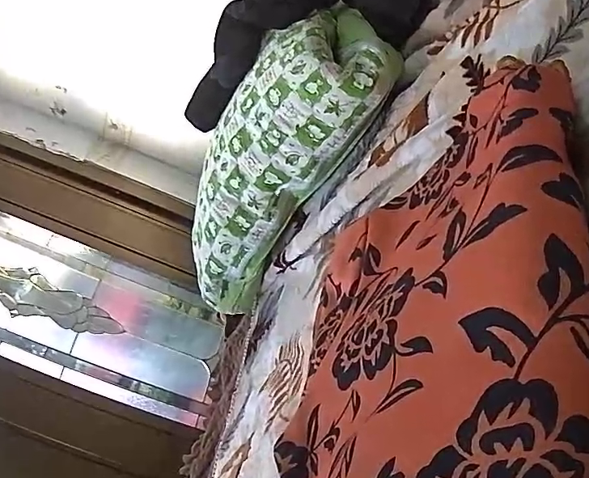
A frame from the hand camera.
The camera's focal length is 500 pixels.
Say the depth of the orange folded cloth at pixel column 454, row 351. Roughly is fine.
around 19 centimetres
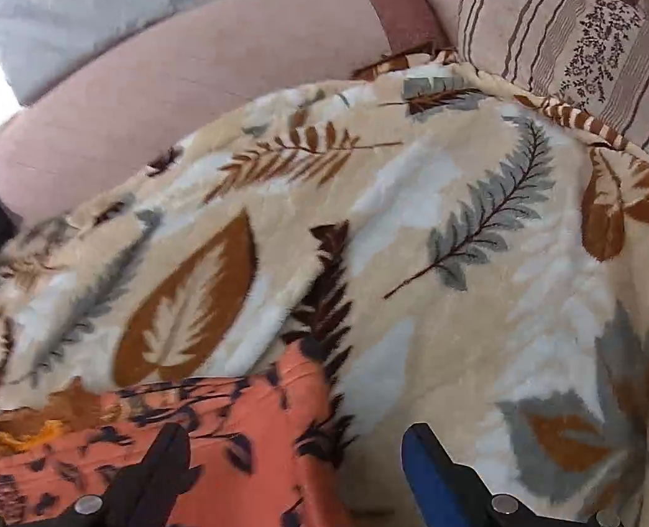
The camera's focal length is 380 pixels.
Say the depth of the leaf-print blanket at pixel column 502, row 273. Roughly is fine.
around 22 centimetres
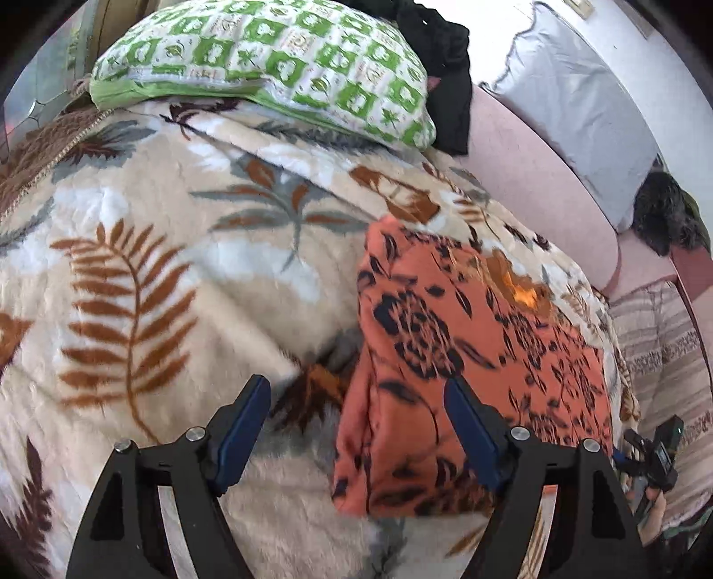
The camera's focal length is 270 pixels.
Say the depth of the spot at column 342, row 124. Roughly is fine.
around 28 centimetres
